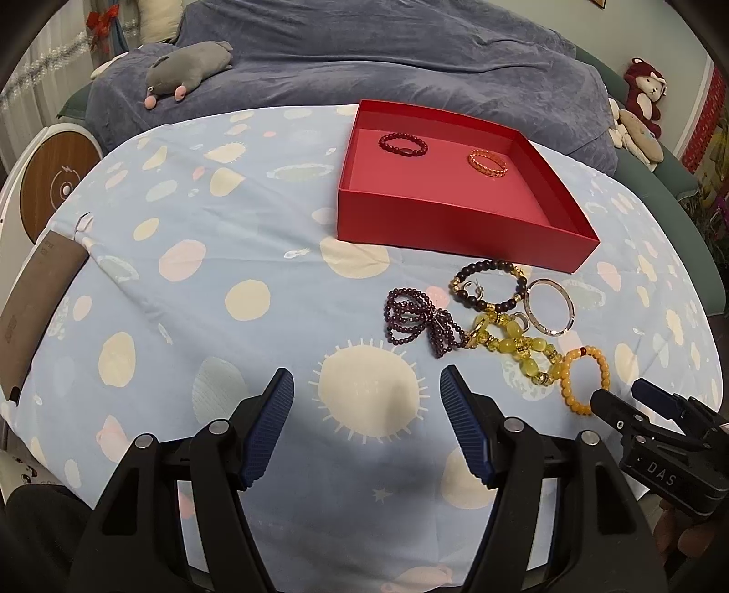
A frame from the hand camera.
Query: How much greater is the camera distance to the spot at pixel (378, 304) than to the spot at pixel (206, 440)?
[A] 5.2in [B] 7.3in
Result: A
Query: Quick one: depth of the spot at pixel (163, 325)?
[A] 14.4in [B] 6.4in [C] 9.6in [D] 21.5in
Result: B
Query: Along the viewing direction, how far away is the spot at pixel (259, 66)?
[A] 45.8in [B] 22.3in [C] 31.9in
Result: C
